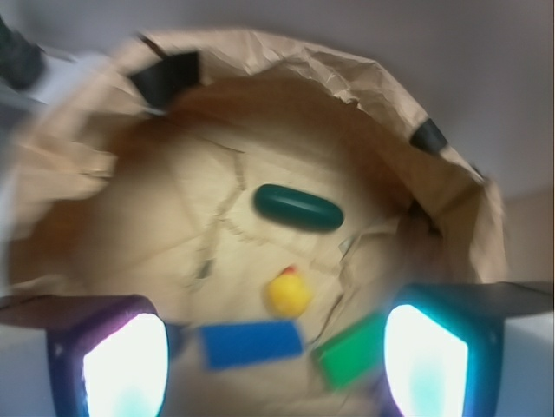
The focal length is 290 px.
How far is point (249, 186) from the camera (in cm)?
23.5
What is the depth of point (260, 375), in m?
0.205
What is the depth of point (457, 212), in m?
0.174
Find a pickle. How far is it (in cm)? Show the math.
Location: (298, 207)
Edges: (254, 196), (343, 222)
Size in the image = √((343 − 254)² + (222 − 196)²) = 93 px
True size ≈ 7.4 cm
Distance from the camera = focal length × true size ÷ size in the image = 290 × 7.4 ÷ 93 = 23.1 cm
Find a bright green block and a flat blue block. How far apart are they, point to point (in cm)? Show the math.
Bright green block: at (347, 358), depth ≈ 20.5 cm
Flat blue block: at (251, 344), depth ≈ 20.1 cm
Gap across the image ≈ 7.1 cm
Depth gap = 20.5 − 20.1 = 0.4 cm
Total distance = √(gap across the image² + depth gap²) = √(7.1² + 0.4²) = 7.1 cm
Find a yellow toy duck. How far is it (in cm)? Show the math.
Location: (290, 293)
Edges: (271, 310), (305, 280)
Size in the image = √((305 − 271)² + (310 − 280)²) = 45 px
True size ≈ 3.5 cm
Distance from the camera = focal length × true size ÷ size in the image = 290 × 3.5 ÷ 45 = 22.6 cm
